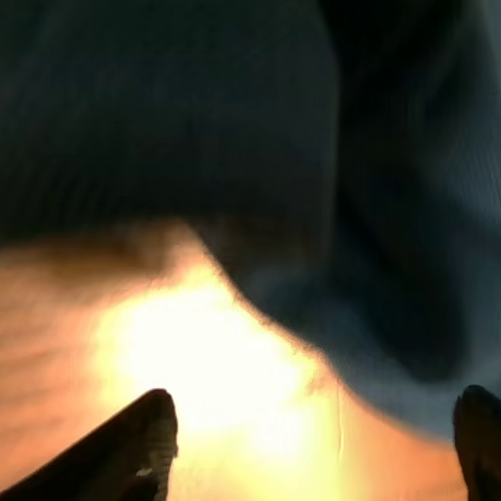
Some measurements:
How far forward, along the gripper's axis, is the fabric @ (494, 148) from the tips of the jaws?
About 60 mm.
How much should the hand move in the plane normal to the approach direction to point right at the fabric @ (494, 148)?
52 mm to the right / 42 mm up.
